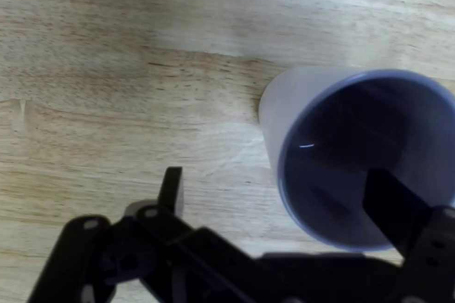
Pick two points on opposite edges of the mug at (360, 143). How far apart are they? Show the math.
Actual size ≈ 7.9 cm
Edges: (280, 195), (445, 89)
Size in pixels = √((445 − 280)² + (195 − 89)²) = 196 px
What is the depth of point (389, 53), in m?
0.256
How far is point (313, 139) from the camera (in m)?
0.268
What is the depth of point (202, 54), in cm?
25.8
